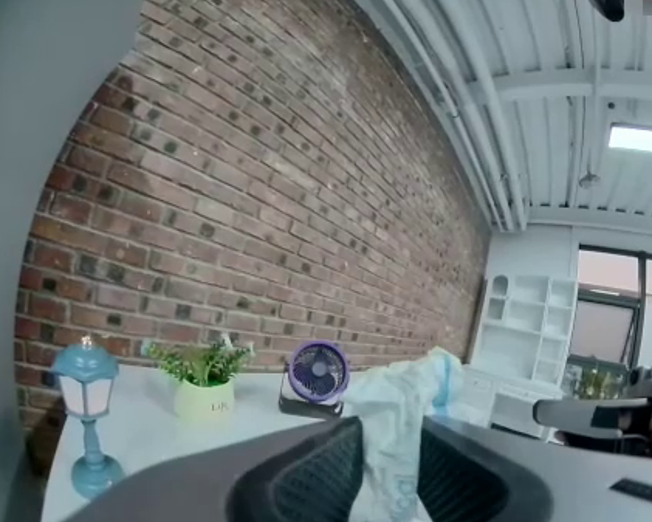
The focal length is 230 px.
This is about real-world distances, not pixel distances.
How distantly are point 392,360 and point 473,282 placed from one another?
5.125ft

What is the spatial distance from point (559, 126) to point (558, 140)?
0.17 metres

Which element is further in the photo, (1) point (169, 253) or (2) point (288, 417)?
(1) point (169, 253)

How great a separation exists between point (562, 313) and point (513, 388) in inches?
39.61

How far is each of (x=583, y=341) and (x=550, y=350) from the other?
0.79m

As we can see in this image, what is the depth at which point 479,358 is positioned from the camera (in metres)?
2.08

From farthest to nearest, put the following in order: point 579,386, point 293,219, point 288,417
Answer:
point 579,386, point 293,219, point 288,417

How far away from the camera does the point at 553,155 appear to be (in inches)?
59.99

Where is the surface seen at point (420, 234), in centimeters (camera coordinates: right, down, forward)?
(58.2, -18.1, 139.9)

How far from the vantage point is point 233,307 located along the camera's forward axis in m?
0.72

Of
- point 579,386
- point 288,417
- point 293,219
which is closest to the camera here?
point 288,417

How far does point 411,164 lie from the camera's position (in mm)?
1302

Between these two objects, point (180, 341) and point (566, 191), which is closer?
point (180, 341)

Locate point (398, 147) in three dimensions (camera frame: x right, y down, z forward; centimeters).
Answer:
(36.8, -63.2, 121.4)

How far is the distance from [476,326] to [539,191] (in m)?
1.80

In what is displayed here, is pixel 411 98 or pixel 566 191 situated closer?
pixel 411 98

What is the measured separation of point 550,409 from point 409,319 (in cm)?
131.9

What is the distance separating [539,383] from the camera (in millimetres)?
1403

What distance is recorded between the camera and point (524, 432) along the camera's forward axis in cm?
149.9

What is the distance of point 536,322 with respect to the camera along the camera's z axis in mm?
1744

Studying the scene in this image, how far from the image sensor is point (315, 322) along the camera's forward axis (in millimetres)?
921

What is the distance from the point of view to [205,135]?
0.65 metres

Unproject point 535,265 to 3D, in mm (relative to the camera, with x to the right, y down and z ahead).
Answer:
(2422, -53, 2081)
